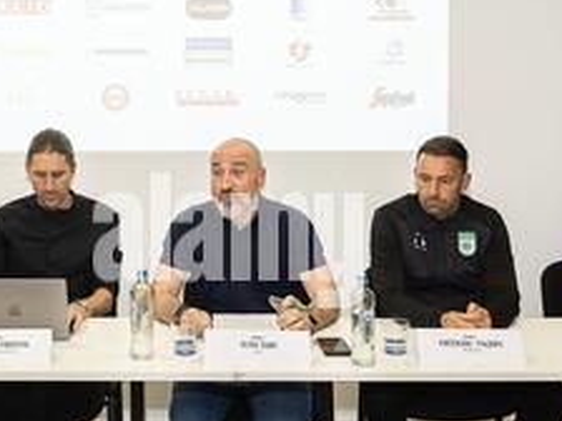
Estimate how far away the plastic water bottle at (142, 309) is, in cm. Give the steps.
Endpoints: (142, 269), (142, 359)
True size ~ 22.1 cm
Size in pixels = 359 - 269 = 90 px
Focal length ~ 970 px
Distance from the camera = focal length * true size / size in pixels = 970 * 22.1 / 90 = 238.2 cm
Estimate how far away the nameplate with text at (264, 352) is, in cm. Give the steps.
Endpoints: (203, 349), (312, 351)
True size ~ 25.8 cm
Size in pixels = sqrt((312 - 203)**2 + (351 - 349)**2) = 109 px
Distance from the camera = focal length * true size / size in pixels = 970 * 25.8 / 109 = 229.6 cm
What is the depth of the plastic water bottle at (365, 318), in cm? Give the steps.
Endpoints: (363, 271), (363, 367)
True size ~ 22.9 cm
Size in pixels = 367 - 271 = 96 px
Distance from the camera = focal length * true size / size in pixels = 970 * 22.9 / 96 = 231.4 cm
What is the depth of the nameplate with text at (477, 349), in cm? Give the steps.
Endpoints: (416, 347), (523, 347)
True size ~ 25.6 cm
Size in pixels = 523 - 416 = 107 px
Distance from the camera = focal length * true size / size in pixels = 970 * 25.6 / 107 = 232.1 cm
